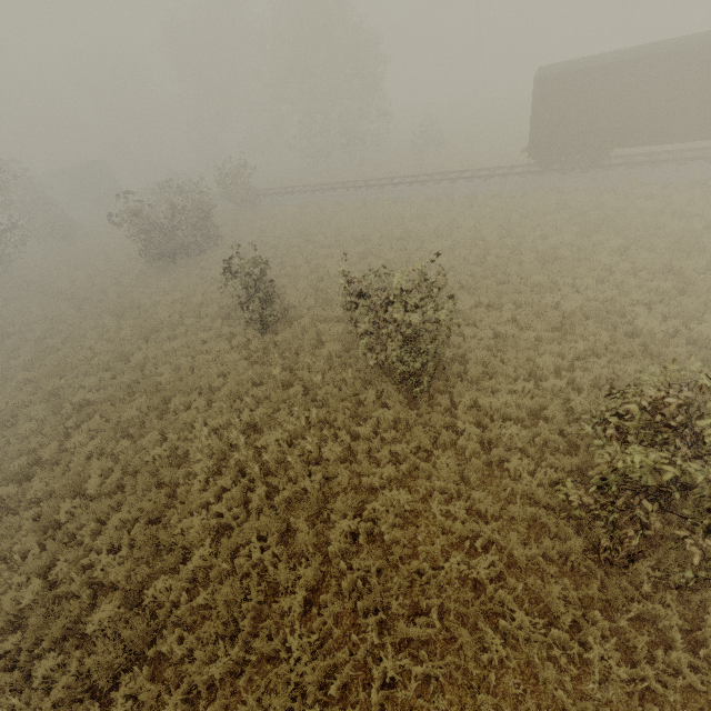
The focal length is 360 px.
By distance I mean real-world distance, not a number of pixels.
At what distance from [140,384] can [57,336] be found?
942 cm

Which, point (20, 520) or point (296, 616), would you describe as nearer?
point (296, 616)

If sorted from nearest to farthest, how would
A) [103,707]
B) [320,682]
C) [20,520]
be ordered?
[320,682] < [103,707] < [20,520]

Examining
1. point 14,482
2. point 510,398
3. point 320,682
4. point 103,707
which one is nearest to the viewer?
point 320,682

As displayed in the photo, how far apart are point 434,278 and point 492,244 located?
30.0 feet

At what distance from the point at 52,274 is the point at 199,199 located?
1292 cm

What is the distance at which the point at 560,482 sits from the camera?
712 centimetres

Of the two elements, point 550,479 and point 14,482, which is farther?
point 14,482

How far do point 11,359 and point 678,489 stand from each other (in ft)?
83.1

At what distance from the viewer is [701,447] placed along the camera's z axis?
576 cm

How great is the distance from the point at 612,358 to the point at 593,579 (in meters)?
5.97

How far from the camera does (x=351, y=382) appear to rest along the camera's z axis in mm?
11148

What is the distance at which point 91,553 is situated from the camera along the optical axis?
8.38m

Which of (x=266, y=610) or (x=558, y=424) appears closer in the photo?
(x=266, y=610)

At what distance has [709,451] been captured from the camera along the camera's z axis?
18.5 ft

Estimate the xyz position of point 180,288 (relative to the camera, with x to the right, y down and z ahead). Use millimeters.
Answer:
(-9644, -3704, 19594)

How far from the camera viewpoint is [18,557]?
339 inches

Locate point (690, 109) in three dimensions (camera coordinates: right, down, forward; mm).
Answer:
(15149, -11129, 16078)

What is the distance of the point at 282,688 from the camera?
5988 mm

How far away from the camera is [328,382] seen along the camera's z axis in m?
11.0

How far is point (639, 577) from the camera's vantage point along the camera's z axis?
6016 millimetres
